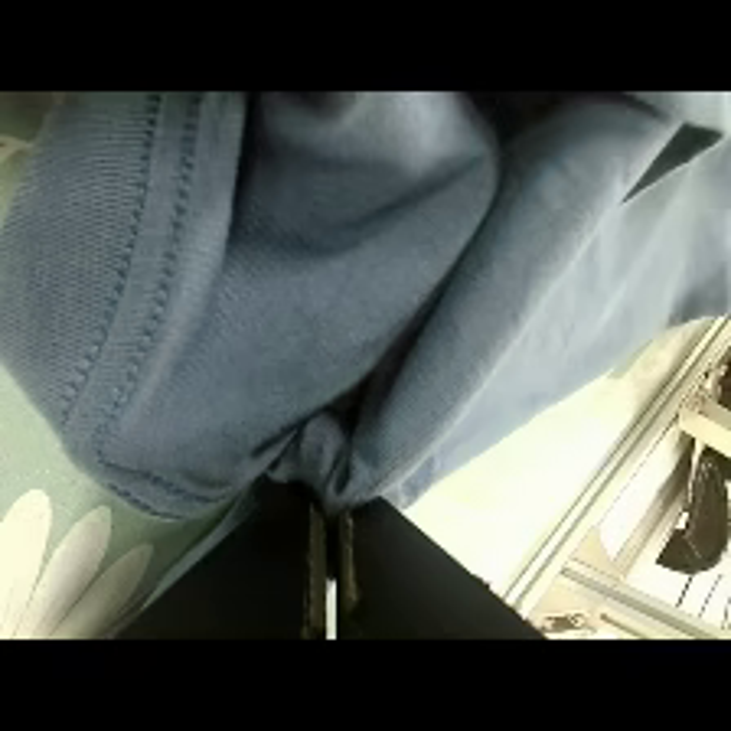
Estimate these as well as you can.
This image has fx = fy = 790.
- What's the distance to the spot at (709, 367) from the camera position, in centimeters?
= 55.4
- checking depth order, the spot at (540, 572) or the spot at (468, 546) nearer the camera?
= spot at (468, 546)
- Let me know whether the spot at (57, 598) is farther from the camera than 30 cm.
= No.
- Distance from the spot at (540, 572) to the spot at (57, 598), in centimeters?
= 28.9
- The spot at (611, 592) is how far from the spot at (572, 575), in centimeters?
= 2.1
